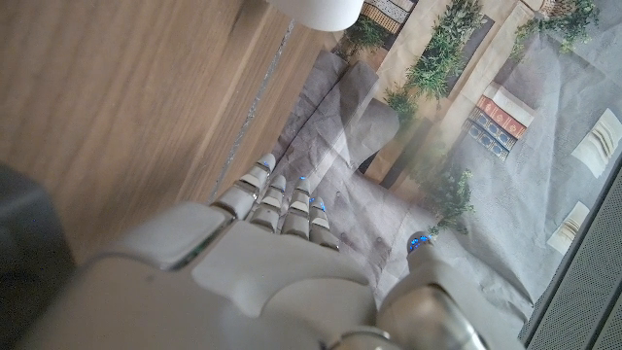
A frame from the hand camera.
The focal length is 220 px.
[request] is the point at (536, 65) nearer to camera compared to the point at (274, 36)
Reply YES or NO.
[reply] NO.
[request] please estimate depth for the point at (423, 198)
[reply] Approx. 583mm.
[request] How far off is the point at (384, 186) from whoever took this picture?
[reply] Approx. 595mm.
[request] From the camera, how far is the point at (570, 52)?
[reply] Approx. 549mm.
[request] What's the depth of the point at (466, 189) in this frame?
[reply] Approx. 561mm.
